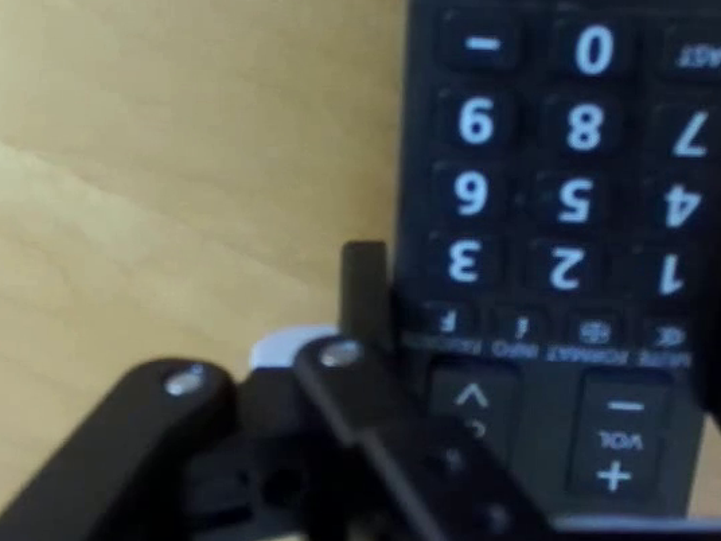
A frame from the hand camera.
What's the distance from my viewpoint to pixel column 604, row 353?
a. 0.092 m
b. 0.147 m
b
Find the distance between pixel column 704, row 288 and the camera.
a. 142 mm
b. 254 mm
a
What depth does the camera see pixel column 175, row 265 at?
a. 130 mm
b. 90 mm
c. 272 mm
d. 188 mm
d
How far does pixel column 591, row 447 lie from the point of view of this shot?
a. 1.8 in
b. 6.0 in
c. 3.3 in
b
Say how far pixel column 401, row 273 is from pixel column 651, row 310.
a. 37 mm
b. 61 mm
a
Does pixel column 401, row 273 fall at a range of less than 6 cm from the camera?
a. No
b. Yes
a
